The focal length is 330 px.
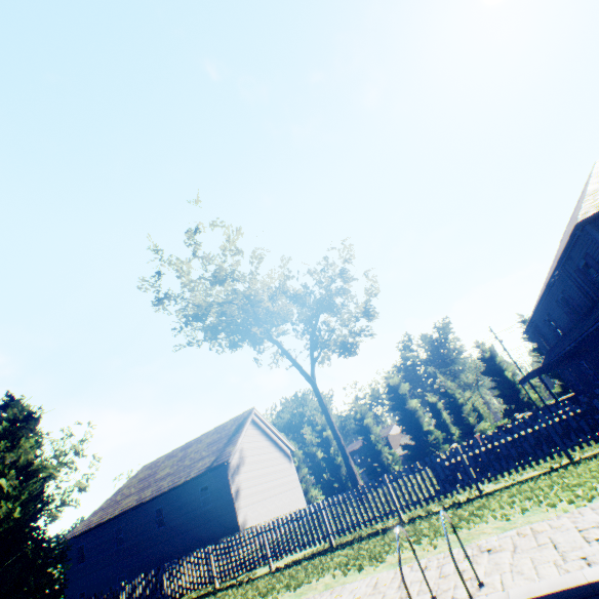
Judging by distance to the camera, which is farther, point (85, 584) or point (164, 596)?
point (85, 584)

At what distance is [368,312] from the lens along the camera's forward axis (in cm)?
2594

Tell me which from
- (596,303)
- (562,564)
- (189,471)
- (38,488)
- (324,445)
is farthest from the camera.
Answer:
(324,445)

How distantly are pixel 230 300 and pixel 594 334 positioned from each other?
23096mm

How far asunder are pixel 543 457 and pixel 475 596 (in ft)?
23.8

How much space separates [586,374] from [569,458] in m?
18.0

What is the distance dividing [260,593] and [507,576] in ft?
25.3

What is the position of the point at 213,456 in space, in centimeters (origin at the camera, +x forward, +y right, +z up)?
(2747, -709, -1320)

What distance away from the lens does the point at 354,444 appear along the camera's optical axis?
71359mm

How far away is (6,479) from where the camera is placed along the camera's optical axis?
16.8 metres

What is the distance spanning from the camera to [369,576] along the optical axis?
6412mm

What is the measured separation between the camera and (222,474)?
84.1 feet

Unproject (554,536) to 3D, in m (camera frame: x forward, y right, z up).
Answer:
(4.69, 3.77, -3.51)

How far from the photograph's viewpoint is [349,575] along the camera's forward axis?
7.28 m

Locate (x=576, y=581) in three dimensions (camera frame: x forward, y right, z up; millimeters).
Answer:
(3364, 2953, -2998)

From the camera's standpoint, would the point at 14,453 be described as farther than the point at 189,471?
No

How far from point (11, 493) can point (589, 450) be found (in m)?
24.0

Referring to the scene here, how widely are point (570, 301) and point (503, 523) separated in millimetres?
16835

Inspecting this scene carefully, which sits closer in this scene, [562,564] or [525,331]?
[562,564]

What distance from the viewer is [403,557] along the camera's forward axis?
22.7ft

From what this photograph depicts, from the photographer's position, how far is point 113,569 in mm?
27751

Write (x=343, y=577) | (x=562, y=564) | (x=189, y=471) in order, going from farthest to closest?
(x=189, y=471), (x=343, y=577), (x=562, y=564)

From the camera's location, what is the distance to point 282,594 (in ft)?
26.3
